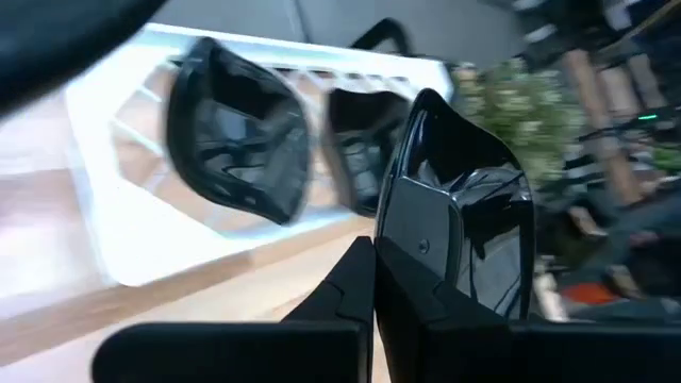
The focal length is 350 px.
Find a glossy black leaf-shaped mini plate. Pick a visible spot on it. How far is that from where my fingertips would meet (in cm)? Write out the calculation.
Where the fingertips would meet: at (374, 255), depth ≈ 11.0 cm
Glossy black leaf-shaped mini plate: at (237, 132), depth ≈ 20.3 cm
Ahead = object depth - fingertip depth = 20.3 - 11.0 = 9.3 cm
Right of the fingertips ≈ -7.2 cm
Down from the fingertips ≈ -5.6 cm
Total distance = sqrt(ahead^2 + right^2 + down^2) = sqrt(9.3^2 + (-7.2)^2 + (-5.6)^2) = 13.0 cm
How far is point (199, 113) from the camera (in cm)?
19.2
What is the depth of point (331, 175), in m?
0.241
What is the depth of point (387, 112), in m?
0.273
